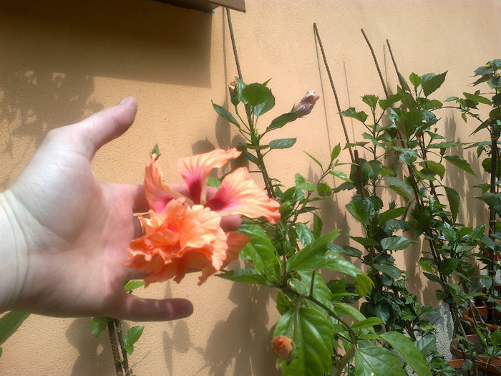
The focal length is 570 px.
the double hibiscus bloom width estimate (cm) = 8.6
